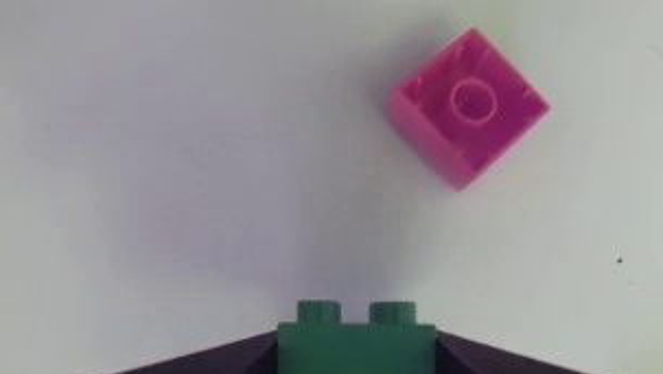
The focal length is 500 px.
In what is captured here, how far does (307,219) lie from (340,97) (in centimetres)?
3.9

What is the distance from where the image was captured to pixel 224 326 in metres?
0.137

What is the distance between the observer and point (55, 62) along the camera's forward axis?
15.5 cm

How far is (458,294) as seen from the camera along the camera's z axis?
138 millimetres

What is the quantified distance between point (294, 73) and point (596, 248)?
109mm

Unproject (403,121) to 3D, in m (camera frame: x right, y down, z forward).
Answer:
(0.020, -0.018, 0.138)

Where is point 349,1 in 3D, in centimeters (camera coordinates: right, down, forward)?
(0.5, -6.2, 15.7)

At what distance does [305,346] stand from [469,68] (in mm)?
85

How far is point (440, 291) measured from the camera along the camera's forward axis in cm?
13.8

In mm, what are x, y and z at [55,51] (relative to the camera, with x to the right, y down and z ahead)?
(-100, -50, 156)

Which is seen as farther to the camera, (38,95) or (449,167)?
(38,95)

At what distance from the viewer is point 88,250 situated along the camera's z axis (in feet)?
0.465

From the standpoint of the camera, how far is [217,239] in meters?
0.142

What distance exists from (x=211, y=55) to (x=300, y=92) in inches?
1.28

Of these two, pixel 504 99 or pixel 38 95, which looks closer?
pixel 504 99

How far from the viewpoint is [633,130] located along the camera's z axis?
14.8 cm

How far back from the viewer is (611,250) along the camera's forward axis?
14.0 cm

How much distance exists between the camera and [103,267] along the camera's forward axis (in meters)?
0.141

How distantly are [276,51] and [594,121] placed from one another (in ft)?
0.348

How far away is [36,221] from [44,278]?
19 mm
